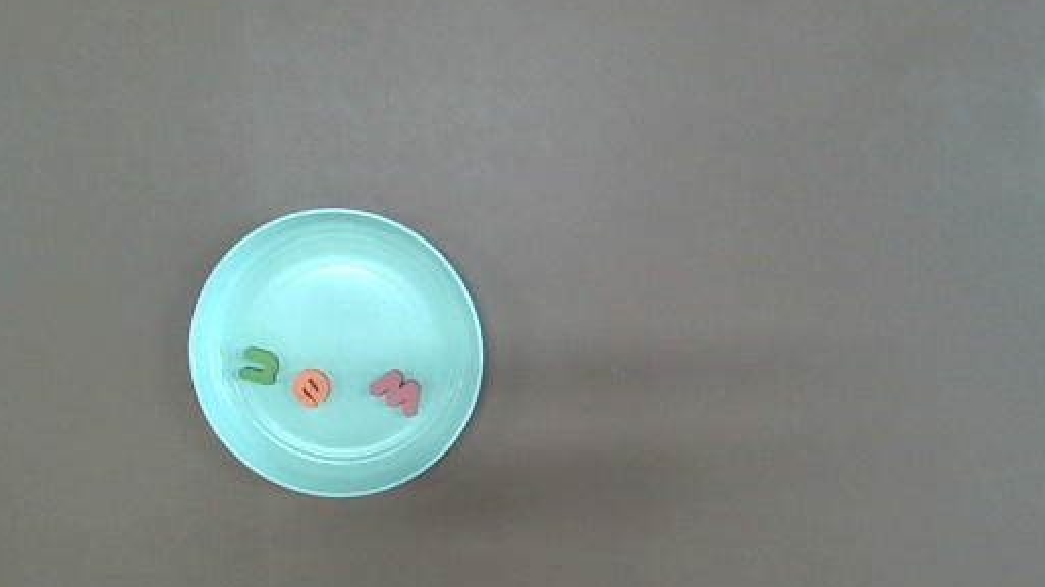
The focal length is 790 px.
**Width of the blue plate at column 339, row 355 greater than 11 centimeters? True or false?**
True.

**distance camera the blue plate at column 339, row 355
Measure in cm. A rough figure will do.**
55 centimeters.

